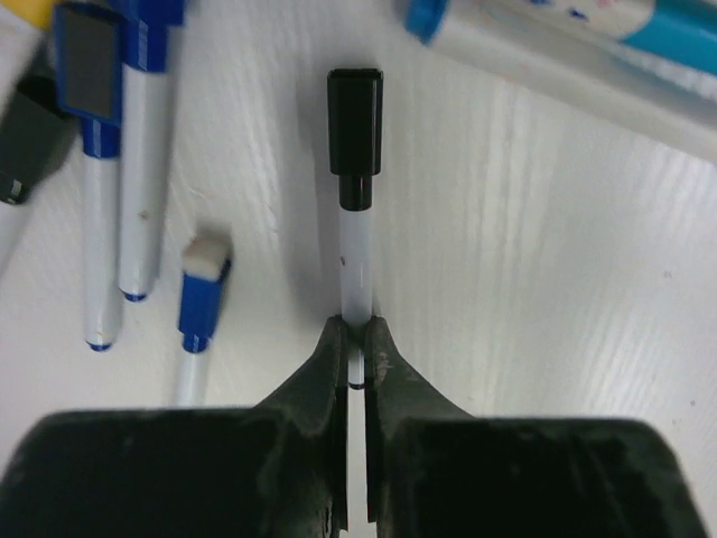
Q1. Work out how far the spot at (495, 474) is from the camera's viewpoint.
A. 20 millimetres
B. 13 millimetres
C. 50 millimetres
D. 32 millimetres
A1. D

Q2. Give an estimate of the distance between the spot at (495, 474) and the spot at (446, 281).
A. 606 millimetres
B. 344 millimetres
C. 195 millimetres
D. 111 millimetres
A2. D

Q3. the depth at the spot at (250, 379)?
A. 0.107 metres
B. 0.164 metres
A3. B

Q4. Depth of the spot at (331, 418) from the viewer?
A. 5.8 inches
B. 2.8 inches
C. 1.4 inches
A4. B

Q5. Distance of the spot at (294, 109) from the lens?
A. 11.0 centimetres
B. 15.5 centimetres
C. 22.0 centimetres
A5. A

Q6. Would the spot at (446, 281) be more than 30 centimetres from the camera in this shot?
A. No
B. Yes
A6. A

